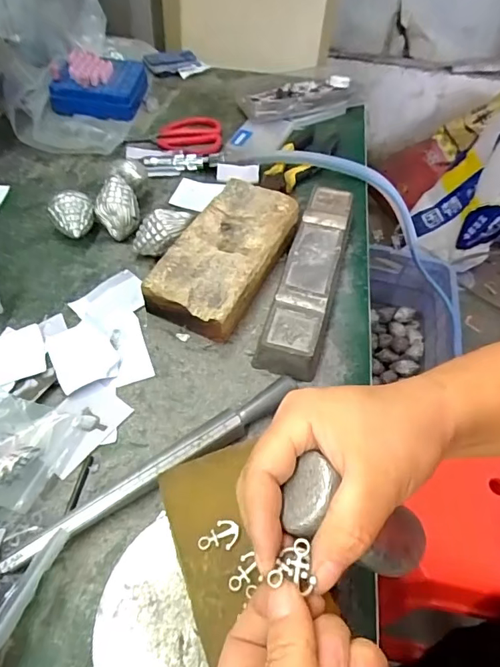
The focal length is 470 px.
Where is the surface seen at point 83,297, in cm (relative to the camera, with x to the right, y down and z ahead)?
(-16.5, -3.6, 46.4)

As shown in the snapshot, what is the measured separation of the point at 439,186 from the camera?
1.383 meters

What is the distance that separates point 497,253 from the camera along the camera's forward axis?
1502mm

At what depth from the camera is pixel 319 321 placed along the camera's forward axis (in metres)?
0.421

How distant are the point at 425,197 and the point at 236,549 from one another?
140.1 centimetres

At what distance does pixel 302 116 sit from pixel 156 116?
0.218m

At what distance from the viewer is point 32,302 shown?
0.463m

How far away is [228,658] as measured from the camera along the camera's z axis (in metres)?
0.194

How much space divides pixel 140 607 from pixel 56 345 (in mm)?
237

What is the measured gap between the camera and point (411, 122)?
1578 millimetres

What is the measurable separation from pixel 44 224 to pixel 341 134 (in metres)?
0.409

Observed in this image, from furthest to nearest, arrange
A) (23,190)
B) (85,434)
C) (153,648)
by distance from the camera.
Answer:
(23,190)
(85,434)
(153,648)

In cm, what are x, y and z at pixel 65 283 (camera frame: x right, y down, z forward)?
(-19.0, -5.2, 48.0)

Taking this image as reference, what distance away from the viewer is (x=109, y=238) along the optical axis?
0.519m

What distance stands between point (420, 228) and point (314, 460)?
143.9cm

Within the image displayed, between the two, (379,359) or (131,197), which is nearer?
(131,197)

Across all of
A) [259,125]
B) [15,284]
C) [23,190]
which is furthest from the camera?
[259,125]

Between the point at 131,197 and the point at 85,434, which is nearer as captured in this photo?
the point at 85,434

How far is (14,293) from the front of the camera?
1.537ft

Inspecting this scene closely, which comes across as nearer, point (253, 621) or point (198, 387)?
point (253, 621)

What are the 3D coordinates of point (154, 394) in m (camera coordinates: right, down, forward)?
(-0.083, 0.053, 0.402)

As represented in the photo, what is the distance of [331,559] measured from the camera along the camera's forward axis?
19.6cm

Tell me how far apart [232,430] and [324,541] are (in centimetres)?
17.0
